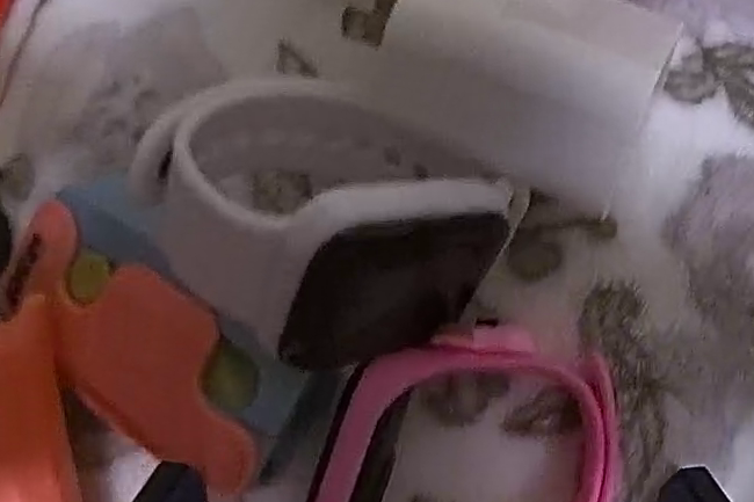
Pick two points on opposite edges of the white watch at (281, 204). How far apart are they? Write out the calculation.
Actual span ≈ 5.9 cm
Edge pixels: (150, 129), (464, 309)
Span in pixels = √((464 - 150)² + (309 - 129)²) = 362 px
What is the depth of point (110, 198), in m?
0.13
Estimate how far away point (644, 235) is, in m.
0.13
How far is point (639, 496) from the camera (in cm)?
12.4
